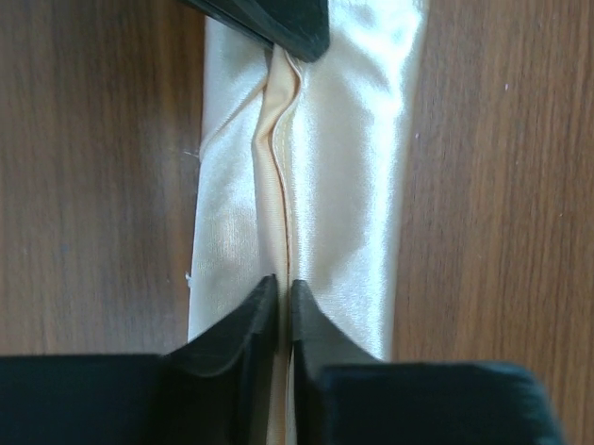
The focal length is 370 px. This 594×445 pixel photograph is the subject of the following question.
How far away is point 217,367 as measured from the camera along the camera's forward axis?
0.213ft

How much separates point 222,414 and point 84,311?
132mm

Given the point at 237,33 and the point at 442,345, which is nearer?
the point at 237,33

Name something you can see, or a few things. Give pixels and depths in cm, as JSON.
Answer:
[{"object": "napkin", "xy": [355, 186], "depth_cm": 15.6}]

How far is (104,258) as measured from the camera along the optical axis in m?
0.155

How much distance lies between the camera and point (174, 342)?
16.2cm

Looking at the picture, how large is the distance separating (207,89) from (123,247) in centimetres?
7.5

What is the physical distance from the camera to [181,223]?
157mm

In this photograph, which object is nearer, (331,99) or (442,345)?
(331,99)

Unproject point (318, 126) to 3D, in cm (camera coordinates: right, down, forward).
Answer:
(0.9, -3.9, 15.1)

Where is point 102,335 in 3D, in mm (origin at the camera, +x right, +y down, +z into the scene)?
(-84, 48, 158)

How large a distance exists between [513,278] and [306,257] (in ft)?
0.344

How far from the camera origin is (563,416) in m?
0.185

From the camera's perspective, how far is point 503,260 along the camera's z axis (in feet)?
0.570

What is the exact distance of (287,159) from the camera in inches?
5.90

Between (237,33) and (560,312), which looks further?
(560,312)

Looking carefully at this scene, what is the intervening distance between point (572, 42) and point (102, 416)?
22.2 cm

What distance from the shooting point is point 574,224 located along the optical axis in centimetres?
17.6
